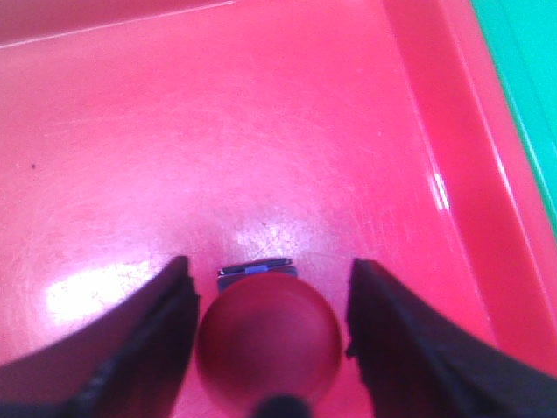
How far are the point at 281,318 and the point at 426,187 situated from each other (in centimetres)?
11.7

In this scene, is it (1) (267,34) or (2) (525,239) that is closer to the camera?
(2) (525,239)

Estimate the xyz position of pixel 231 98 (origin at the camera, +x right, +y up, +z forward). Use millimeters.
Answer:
(-21, 49, 190)

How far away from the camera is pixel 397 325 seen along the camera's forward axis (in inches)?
3.48

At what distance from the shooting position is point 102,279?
17.4 cm

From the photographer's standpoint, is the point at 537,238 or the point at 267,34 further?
the point at 267,34

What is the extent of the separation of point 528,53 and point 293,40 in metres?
0.102

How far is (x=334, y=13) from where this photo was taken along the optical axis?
0.203 meters

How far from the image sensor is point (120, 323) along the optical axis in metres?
0.083

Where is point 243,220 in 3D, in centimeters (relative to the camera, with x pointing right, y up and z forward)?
(-1.5, -0.5, 18.4)

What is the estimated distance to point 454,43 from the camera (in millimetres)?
176

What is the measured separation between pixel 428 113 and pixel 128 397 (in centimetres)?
17.1

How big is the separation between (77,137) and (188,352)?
0.111 meters

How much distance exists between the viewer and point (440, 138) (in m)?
0.193

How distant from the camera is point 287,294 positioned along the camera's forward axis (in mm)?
111

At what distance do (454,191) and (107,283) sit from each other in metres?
0.153

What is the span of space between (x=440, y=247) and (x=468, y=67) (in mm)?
78

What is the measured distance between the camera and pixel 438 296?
7.44 inches

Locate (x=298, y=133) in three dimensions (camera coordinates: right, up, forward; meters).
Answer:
(0.009, 0.034, 0.191)

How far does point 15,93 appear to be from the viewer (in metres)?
0.179
